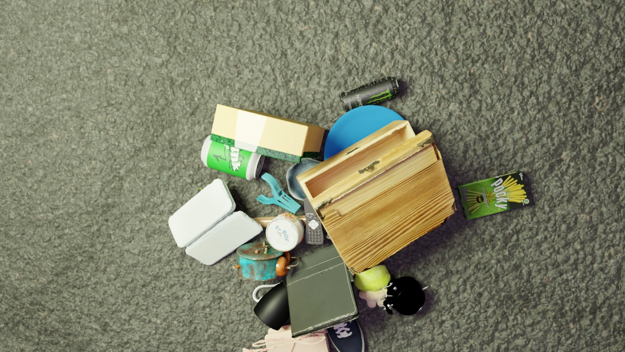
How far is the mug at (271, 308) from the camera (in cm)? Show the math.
Endpoints: (277, 283), (277, 330)
Physical span ≈ 11.8 cm
Apparent span = 330 - 283 = 47 px
Focal length ≈ 450 px
Depth = focal length * physical span / apparent span = 450 * 11.8 / 47 = 113.0 cm
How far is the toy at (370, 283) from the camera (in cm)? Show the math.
Endpoints: (372, 267), (372, 308)
Physical span ≈ 10.1 cm
Apparent span = 308 - 267 = 41 px
Depth = focal length * physical span / apparent span = 450 * 10.1 / 41 = 110.9 cm
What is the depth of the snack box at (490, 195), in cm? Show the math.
Endpoints: (462, 203), (526, 187)
Physical span ≈ 15.7 cm
Apparent span = sqrt((526 - 462)^2 + (203 - 187)^2) = 66 px
Depth = focal length * physical span / apparent span = 450 * 15.7 / 66 = 107.0 cm
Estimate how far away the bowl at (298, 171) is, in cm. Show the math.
Endpoints: (309, 157), (293, 197)
Physical span ≈ 10.5 cm
Apparent span = sqrt((309 - 293)^2 + (197 - 157)^2) = 43 px
Depth = focal length * physical span / apparent span = 450 * 10.5 / 43 = 109.9 cm
